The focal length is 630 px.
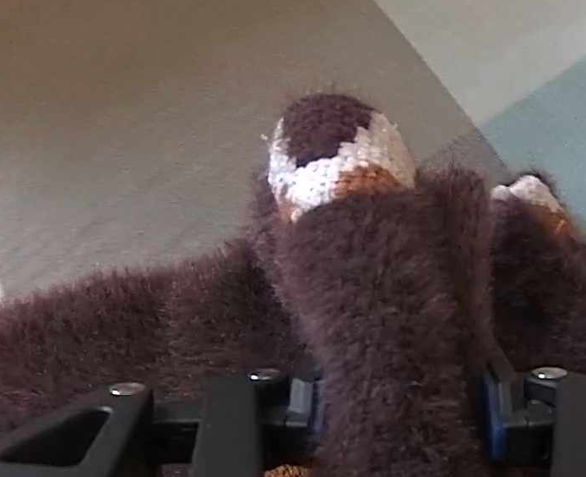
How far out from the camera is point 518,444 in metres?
0.10

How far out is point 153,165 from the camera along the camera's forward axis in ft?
0.98

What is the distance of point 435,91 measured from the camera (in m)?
0.28

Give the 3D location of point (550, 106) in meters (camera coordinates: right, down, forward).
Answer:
(0.118, -0.061, 0.270)

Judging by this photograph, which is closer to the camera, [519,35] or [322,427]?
[322,427]

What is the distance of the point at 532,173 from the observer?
0.26 metres

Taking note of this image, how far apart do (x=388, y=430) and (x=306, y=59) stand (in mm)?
237

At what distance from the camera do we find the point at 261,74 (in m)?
0.30

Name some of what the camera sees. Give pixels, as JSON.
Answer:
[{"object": "fuzzy dark-brown garment", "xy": [94, 346]}]

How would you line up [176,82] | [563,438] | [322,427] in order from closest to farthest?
[563,438] → [322,427] → [176,82]

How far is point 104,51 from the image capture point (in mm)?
330

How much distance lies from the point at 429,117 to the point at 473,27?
2.24 inches

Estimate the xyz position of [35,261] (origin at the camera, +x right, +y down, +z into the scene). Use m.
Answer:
(-0.129, 0.013, 0.297)

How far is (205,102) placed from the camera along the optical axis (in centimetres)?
30.6

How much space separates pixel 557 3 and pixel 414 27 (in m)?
0.08

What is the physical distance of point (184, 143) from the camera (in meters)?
0.30

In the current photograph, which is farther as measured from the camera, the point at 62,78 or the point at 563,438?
the point at 62,78

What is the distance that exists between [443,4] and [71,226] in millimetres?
217
